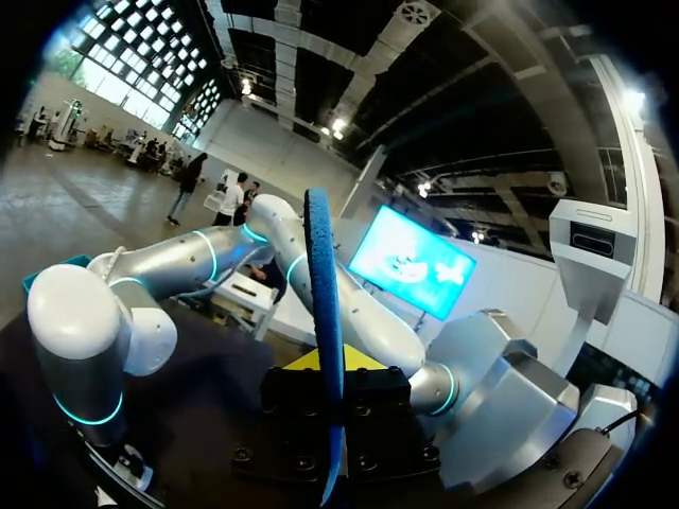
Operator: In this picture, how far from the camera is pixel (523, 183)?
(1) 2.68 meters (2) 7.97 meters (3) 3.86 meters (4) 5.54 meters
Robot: (3) 3.86 meters
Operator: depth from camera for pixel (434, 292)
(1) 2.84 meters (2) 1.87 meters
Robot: (2) 1.87 meters
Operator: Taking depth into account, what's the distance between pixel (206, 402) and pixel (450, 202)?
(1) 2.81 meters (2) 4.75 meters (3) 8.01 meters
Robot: (3) 8.01 meters
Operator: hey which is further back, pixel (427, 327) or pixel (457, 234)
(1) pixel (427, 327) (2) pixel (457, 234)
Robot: (2) pixel (457, 234)
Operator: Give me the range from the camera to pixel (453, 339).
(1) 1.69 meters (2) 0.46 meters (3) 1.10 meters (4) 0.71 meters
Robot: (2) 0.46 meters
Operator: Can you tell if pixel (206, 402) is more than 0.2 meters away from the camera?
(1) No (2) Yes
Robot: (2) Yes
